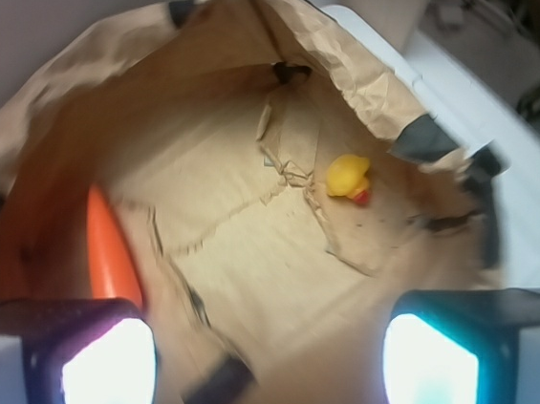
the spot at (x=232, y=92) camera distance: 25 cm
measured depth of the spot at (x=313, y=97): 25 cm
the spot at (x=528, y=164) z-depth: 23 cm
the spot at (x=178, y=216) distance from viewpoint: 24 cm
